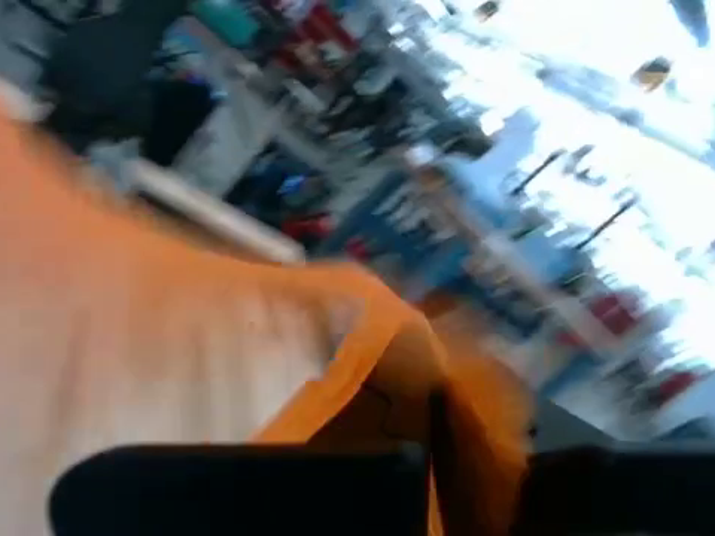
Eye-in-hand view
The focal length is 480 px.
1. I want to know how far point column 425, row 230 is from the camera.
Approximately 213.3 cm.
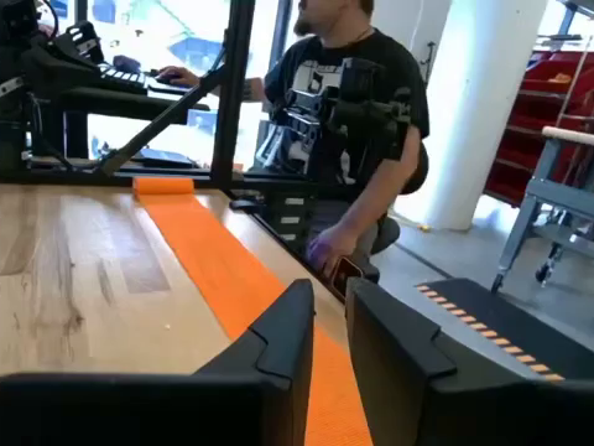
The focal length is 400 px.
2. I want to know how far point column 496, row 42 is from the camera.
Approximately 286.7 cm.
